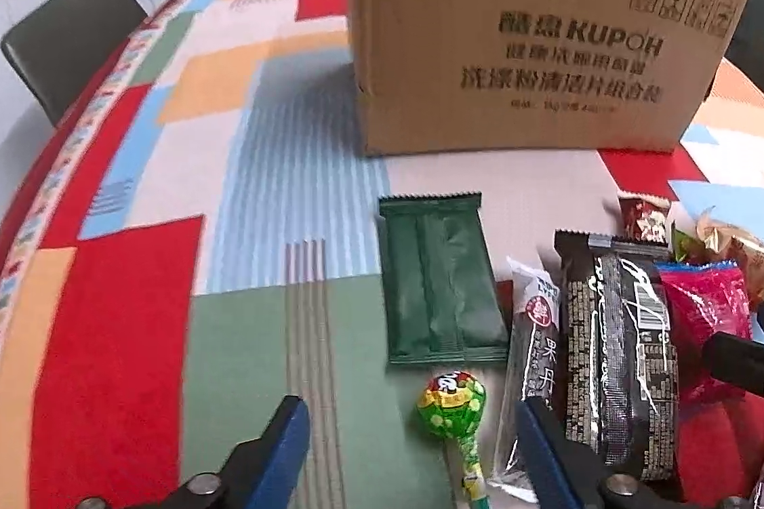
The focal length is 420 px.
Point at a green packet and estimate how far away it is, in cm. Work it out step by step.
Location: (445, 315)
Edges: (383, 284), (493, 275)
Size in the image = sqrt((493 - 383)^2 + (284 - 275)^2) = 110 px
Actual size: about 4.9 cm
Distance from the camera = focal length * actual size / size in the image = 420 * 4.9 / 110 = 18.7 cm
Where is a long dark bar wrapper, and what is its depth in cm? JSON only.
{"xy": [614, 315], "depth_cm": 16.6}
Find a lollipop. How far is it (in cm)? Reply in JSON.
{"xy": [452, 400], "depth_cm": 14.3}
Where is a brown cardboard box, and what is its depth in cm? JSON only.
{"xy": [505, 24], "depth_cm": 16.7}
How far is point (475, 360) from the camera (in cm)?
16.8
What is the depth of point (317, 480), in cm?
14.7
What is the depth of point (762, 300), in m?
0.161
